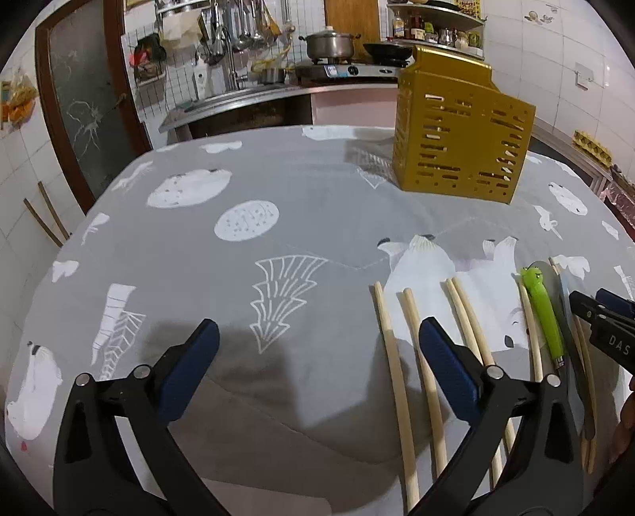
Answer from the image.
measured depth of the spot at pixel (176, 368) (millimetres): 70
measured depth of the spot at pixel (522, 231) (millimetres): 196
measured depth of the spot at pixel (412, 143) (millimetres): 213
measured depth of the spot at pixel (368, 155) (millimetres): 308
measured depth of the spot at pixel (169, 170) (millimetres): 321
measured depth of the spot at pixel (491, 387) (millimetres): 56
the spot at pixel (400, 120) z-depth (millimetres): 231
